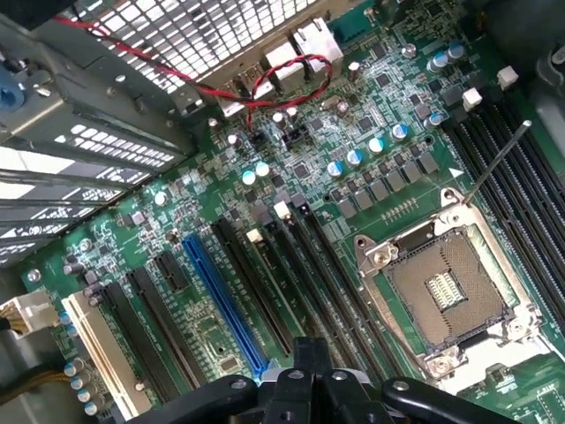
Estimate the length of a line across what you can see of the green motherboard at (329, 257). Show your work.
Actual size ≈ 19.2 cm
Endpoints: (224, 121), (423, 377)
Size in the image = sqrt((423 - 224)^2 + (377 - 121)^2) = 324 px
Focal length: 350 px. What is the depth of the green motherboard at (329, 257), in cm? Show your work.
Depth = focal length * actual size / size in the image = 350 * 19.2 / 324 = 20.7 cm
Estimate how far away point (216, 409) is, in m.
0.084
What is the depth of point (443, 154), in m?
0.199
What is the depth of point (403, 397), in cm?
8.7
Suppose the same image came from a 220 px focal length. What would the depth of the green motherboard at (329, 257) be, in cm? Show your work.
Depth = focal length * actual size / size in the image = 220 * 19.2 / 324 = 13.0 cm
